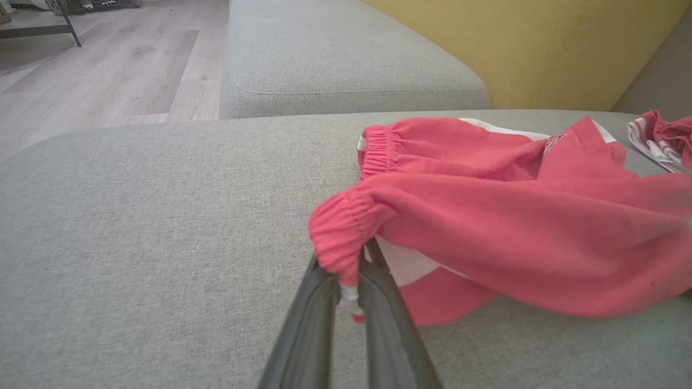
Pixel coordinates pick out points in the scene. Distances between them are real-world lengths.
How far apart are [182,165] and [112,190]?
0.054 metres

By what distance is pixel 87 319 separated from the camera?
133 millimetres

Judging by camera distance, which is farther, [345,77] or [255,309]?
[345,77]

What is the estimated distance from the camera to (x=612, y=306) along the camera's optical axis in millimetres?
130

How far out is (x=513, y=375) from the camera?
13.1 centimetres

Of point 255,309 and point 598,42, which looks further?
point 598,42

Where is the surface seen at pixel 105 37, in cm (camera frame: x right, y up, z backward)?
(-151.0, 106.6, -156.1)

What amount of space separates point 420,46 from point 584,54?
330 mm

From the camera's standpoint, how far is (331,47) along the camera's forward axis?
531mm

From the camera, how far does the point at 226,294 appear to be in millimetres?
147

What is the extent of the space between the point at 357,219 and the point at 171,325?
0.404 ft

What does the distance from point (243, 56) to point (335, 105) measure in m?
0.221

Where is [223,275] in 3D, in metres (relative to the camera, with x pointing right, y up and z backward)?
(-0.072, -0.041, -0.155)

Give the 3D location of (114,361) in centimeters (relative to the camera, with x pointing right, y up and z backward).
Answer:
(-11.1, -7.5, -12.1)

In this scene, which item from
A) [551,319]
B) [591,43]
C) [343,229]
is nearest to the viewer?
[343,229]

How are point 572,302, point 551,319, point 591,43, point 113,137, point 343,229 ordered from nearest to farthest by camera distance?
1. point 343,229
2. point 572,302
3. point 551,319
4. point 113,137
5. point 591,43

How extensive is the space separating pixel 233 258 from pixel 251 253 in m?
0.011

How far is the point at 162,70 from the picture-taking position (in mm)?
1256

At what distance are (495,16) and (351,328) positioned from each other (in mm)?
740

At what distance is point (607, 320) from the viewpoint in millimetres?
153

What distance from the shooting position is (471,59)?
661 millimetres

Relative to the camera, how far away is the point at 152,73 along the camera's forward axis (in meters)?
1.225
